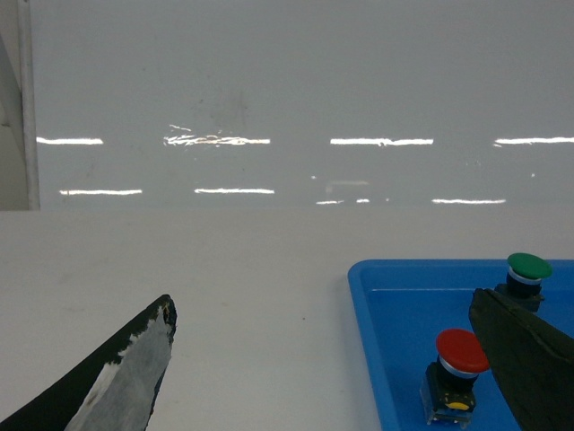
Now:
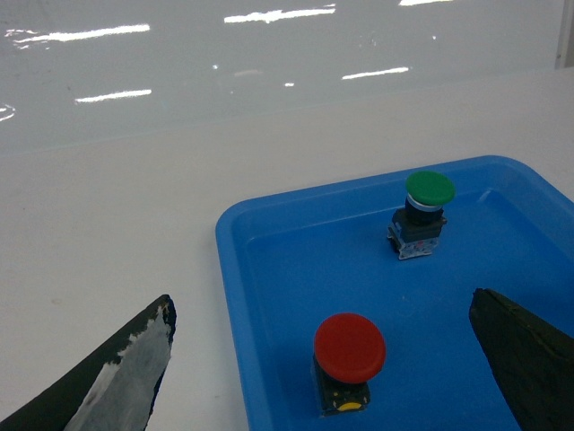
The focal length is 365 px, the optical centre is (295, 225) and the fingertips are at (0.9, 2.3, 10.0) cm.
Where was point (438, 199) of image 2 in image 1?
[536, 274]
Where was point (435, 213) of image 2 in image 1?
[533, 287]
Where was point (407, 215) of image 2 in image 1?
[508, 288]
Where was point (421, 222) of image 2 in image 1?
[520, 294]
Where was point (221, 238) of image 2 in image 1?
[354, 280]
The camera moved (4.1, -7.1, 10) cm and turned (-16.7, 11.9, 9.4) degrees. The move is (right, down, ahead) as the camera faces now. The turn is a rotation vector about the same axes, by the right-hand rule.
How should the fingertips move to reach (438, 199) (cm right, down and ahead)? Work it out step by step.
Same point in image 1: (536, 274)
Lens distortion: small
Without the rotation = (536, 274) rotated by (16.7, -11.9, -9.4) degrees = (438, 136)
Shift in y = 136 - 199 = -63 px
Pixels from centre = 136 - 225 = -89 px
Depth = (focal length · move down - pixels from centre · move ahead) / shift = (365 · (-7.1) - (-89) · 10) / (-63) = (-2591.5 - (-890)) / (-63) = -1701.5 / (-63) = 27.0 cm
Right of the camera = (x - centre x) · depth / focal length = (438 - 295) · 27.0 / 365 = 10.6 cm
Down from the camera = (y - centre y) · depth / focal length = (199 - 225) · 27.0 / 365 = -1.9 cm
From the fingertips = (right, down, depth) - fingertips = (10.6, -1.9, 27.0) - (0.9, 2.3, 10.0) = (9.7, -4.2, 17.0) cm
Between the fingers? no
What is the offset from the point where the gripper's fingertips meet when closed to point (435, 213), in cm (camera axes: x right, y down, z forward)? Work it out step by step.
Same point in image 1: (533, 287)
Lens distortion: small
Without the rotation = (533, 287) rotated by (16.7, -11.9, -9.4) degrees = (436, 149)
Shift in y = 149 - 213 = -64 px
Pixels from centre = 149 - 225 = -76 px
Depth = (focal length · move down - pixels from centre · move ahead) / shift = (365 · (-7.1) - (-76) · 10) / (-64) = (-2591.5 - (-760)) / (-64) = -1831.5 / (-64) = 28.6 cm
Right of the camera = (x - centre x) · depth / focal length = (435 - 295) · 28.6 / 365 = 11.0 cm
Down from the camera = (y - centre y) · depth / focal length = (213 - 225) · 28.6 / 365 = -0.9 cm
From the fingertips = (right, down, depth) - fingertips = (11.0, -0.9, 28.6) - (0.9, 2.3, 10.0) = (10.1, -3.2, 18.6) cm
Between the fingers? no
